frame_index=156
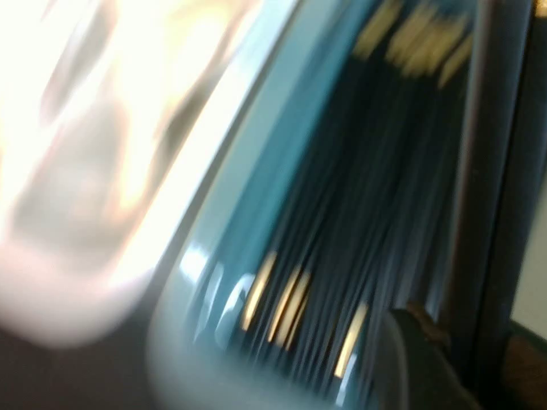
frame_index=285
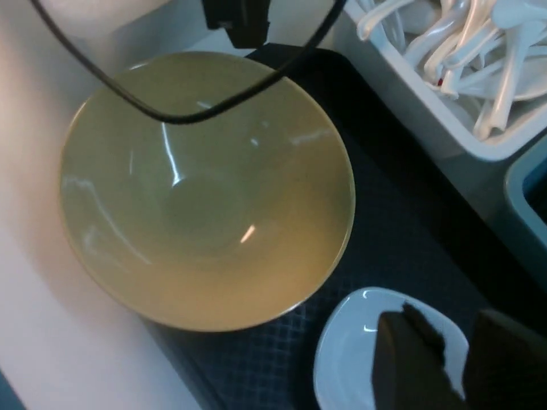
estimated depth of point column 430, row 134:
49 cm
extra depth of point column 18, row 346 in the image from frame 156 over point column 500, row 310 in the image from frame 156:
18 cm
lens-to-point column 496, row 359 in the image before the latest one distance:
10 cm
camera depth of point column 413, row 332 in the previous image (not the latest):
10 cm
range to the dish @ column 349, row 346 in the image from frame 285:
45 cm
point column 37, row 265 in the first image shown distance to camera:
28 cm
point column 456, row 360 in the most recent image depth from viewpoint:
45 cm
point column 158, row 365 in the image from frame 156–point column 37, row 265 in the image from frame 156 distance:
9 cm
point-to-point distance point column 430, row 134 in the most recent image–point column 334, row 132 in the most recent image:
13 cm
